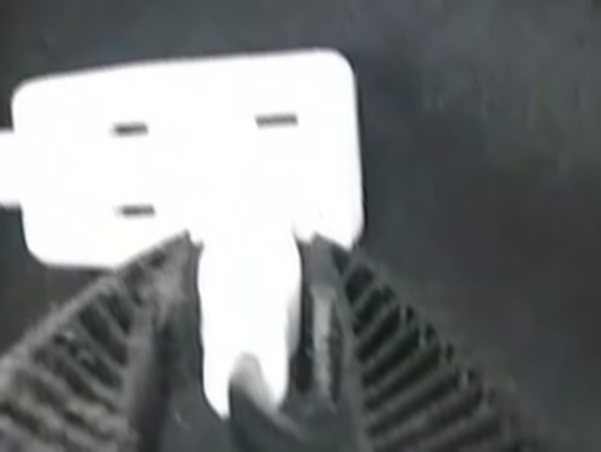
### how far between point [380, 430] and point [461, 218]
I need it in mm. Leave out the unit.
63

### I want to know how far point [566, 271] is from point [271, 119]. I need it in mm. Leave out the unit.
51

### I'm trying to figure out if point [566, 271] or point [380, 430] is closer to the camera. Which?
point [380, 430]

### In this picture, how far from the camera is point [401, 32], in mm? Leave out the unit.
151

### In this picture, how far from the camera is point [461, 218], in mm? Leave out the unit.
156

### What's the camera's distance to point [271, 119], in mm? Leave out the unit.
149

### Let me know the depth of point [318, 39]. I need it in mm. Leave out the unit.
154

